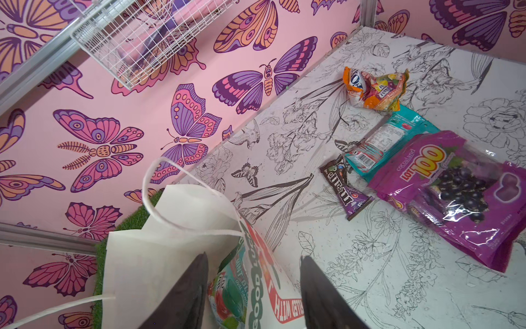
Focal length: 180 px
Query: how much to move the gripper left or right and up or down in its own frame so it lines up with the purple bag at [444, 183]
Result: The gripper should go 27.9 centimetres to the right and 6.0 centimetres down.
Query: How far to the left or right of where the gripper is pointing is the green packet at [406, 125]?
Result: It's 31.4 centimetres to the right.
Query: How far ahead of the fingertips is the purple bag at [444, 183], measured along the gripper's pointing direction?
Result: Estimated 16.4 centimetres.
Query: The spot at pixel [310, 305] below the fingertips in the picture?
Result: Yes.
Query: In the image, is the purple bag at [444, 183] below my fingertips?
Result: No.
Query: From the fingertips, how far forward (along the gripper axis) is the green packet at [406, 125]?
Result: 30.6 centimetres.
